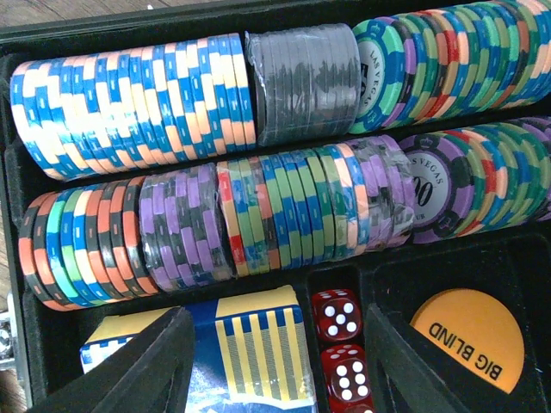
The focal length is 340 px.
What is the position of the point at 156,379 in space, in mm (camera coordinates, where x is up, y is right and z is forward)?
(-37, -25, 71)

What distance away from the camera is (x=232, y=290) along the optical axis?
0.377 ft

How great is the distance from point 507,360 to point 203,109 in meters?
0.15

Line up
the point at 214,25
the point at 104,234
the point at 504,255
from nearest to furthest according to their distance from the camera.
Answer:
the point at 104,234
the point at 214,25
the point at 504,255

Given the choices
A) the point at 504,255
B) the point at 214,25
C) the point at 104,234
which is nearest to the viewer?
the point at 104,234

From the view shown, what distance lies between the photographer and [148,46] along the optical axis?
11.8cm

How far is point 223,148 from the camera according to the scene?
0.11 m

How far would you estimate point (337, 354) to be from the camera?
0.12 meters

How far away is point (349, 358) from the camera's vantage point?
0.396 ft

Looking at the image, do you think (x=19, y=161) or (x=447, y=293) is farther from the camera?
(x=447, y=293)

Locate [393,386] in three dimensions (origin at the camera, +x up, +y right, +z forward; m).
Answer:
(-0.042, 0.028, 0.078)

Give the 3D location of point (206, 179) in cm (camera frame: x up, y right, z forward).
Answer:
(0.8, -2.0, 10.2)

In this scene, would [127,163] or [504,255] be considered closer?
[127,163]

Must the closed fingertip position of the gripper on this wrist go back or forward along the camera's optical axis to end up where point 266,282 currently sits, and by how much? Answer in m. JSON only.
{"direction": "forward", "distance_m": 0.021}

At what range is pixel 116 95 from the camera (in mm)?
98

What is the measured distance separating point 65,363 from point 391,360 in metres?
0.10

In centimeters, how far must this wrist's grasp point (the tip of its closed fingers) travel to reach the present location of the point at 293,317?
0.5

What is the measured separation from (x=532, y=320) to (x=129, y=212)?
16.2cm

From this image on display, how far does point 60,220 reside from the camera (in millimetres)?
96

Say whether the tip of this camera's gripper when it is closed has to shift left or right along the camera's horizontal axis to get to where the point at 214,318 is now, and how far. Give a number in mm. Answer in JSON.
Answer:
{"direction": "left", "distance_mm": 19}

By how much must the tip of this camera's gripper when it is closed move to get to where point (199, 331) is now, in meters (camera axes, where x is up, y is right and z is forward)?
(-0.002, -0.023, 0.002)

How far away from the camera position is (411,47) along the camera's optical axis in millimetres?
107

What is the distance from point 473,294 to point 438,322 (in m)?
0.02

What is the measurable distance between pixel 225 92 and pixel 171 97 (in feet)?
0.05

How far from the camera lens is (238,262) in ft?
0.33

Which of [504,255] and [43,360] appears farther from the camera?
[504,255]
